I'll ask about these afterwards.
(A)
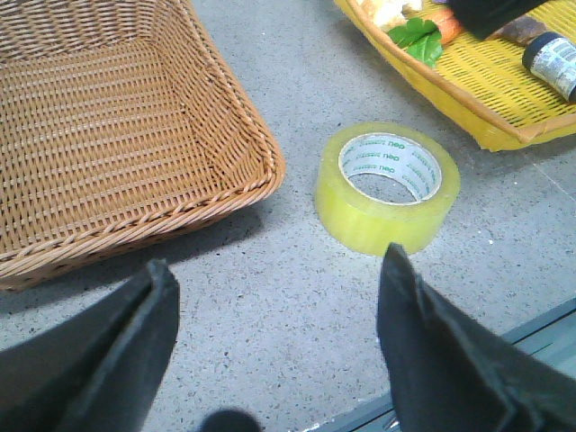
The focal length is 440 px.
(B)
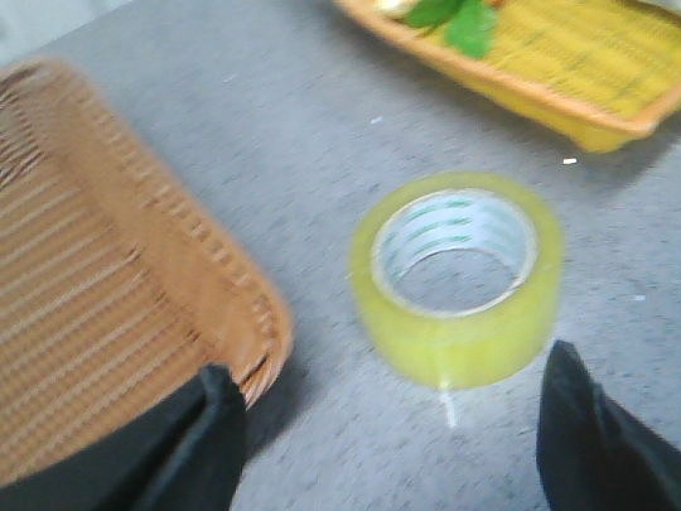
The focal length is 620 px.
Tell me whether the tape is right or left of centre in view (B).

Right

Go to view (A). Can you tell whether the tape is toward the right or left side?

Right

